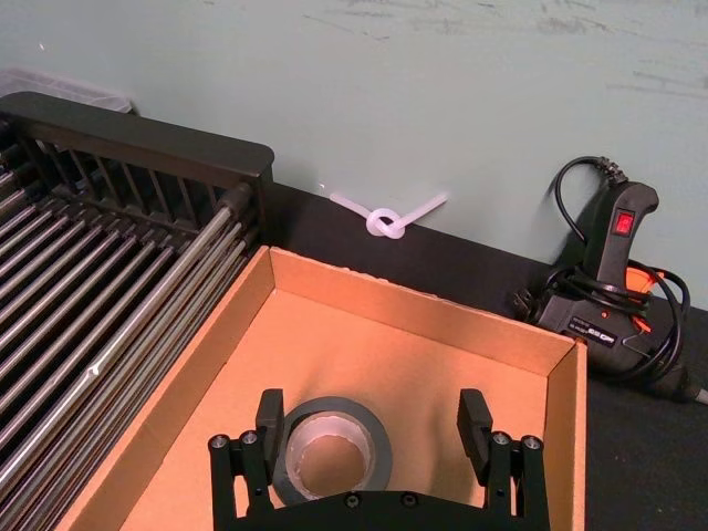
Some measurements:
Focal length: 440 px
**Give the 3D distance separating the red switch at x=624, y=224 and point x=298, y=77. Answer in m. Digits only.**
0.232

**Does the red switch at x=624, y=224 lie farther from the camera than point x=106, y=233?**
No.

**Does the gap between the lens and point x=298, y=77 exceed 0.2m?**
Yes.

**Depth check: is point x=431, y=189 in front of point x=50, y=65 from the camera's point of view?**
Yes.

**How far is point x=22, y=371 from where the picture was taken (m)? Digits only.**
0.257

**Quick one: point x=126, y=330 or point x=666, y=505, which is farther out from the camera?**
point x=666, y=505

